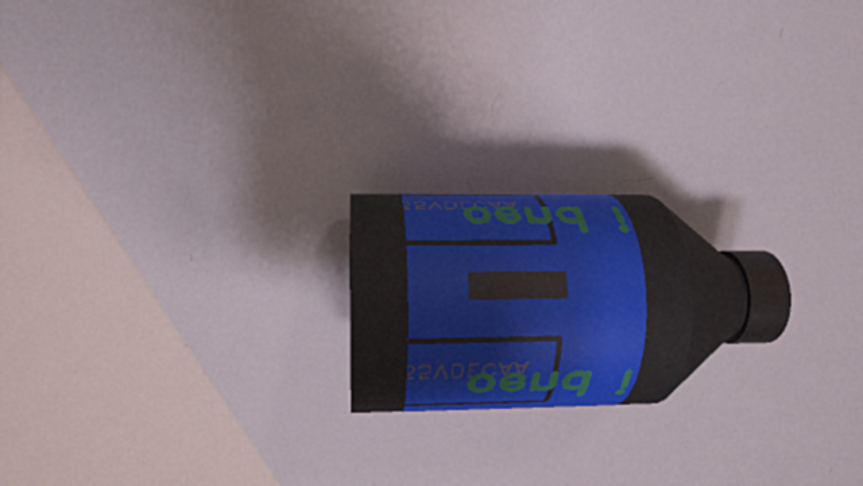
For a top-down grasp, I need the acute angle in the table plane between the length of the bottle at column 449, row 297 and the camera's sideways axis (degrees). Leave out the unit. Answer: 3
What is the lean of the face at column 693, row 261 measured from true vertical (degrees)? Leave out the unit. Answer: 31
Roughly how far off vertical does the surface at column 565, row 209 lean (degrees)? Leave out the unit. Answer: 7
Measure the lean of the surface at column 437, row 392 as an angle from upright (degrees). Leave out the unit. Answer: 72
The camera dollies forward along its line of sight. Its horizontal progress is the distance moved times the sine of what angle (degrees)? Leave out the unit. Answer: 27
